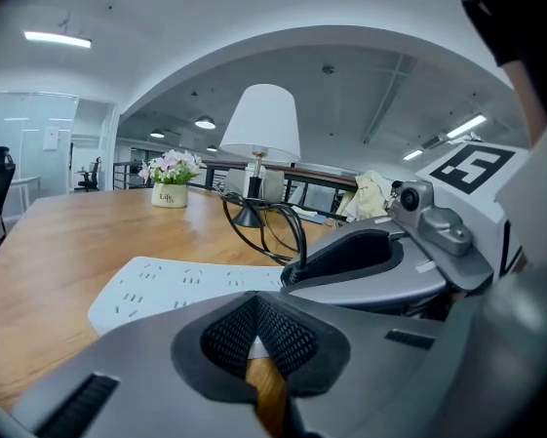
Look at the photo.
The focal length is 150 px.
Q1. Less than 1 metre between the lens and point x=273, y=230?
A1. Yes

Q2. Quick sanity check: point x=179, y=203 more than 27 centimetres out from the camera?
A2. Yes

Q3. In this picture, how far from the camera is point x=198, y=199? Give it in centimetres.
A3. 62.1

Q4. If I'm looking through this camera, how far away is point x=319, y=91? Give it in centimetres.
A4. 250.1

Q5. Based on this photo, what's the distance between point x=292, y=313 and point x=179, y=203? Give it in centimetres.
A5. 48.9

